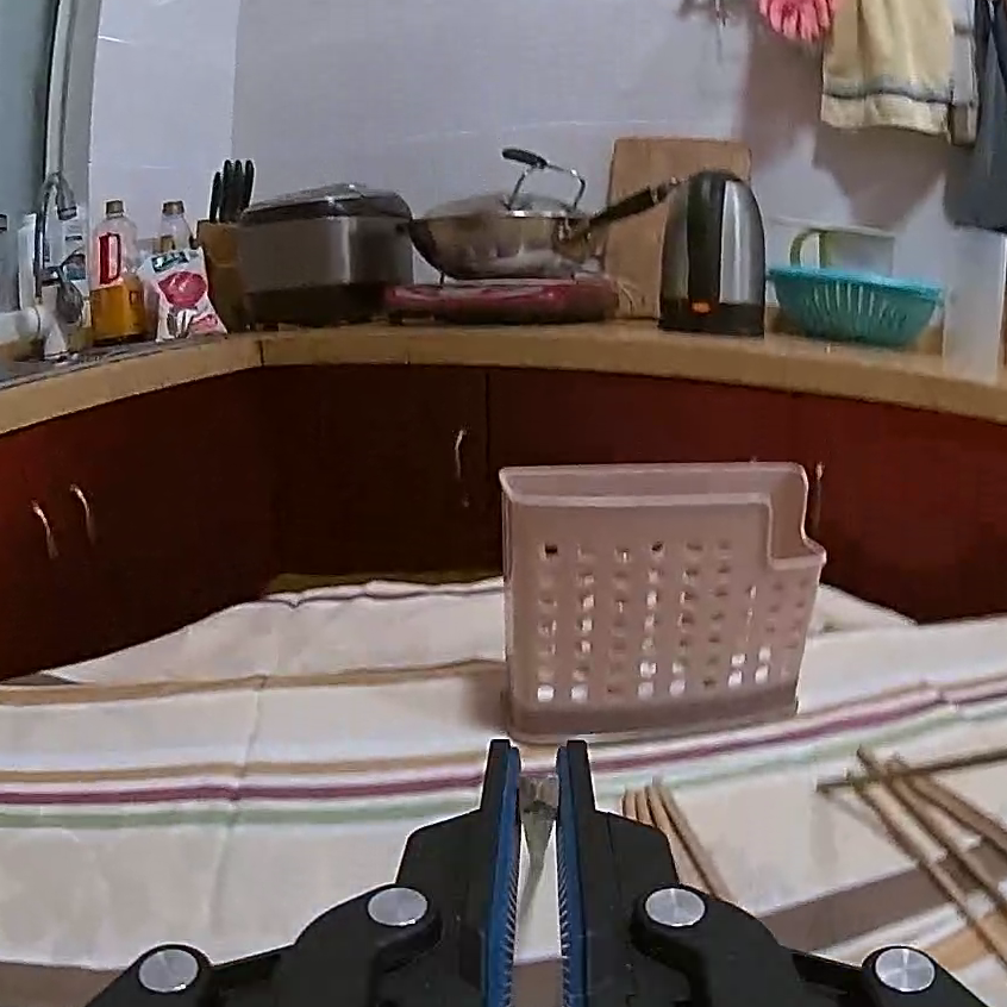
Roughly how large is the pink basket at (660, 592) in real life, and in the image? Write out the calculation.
True size ≈ 15.4 cm
Opposite edges: (660, 466), (669, 729)
Size in pixels = √((669 − 660)² + (729 − 466)²) = 263 px
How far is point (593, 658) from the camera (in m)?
0.40
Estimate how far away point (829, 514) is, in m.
0.79
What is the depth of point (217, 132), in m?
1.39
